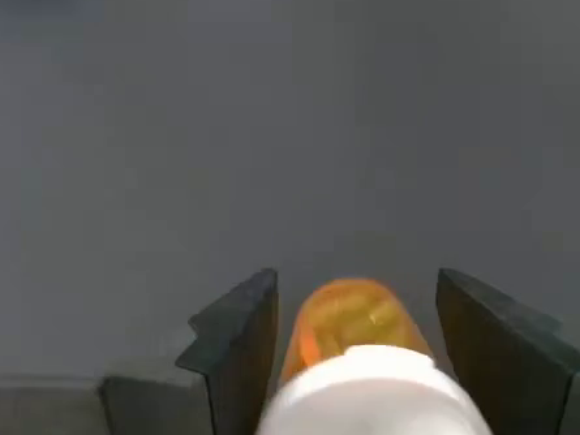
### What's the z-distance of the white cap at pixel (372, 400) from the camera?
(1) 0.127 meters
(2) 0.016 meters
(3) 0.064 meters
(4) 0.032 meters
(3)

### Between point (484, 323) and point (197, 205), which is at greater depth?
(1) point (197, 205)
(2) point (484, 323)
(1)

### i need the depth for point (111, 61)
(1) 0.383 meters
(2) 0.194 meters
(2)

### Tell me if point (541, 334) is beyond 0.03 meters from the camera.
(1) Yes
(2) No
(1)

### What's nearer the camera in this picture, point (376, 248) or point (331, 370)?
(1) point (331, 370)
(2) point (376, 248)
(1)

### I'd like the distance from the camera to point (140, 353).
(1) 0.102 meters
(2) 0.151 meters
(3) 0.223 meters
(2)

